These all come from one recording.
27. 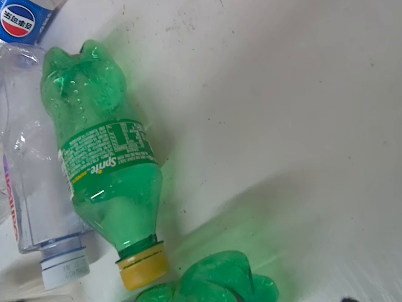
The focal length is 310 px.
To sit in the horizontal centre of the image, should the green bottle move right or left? Right.
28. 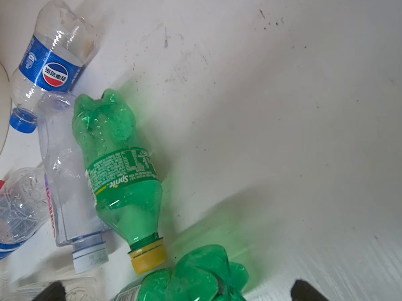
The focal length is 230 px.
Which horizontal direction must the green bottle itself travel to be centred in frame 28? Right.
